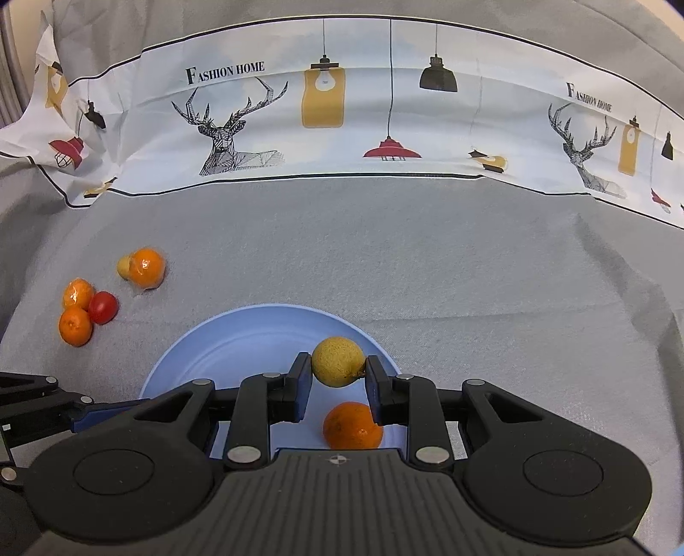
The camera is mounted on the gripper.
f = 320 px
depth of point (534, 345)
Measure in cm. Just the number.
24.3
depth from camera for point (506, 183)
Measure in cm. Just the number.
37.4
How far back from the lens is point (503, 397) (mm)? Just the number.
80
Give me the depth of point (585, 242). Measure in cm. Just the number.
30.7
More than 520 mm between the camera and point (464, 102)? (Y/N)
N.
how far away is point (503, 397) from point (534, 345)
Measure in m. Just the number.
0.206
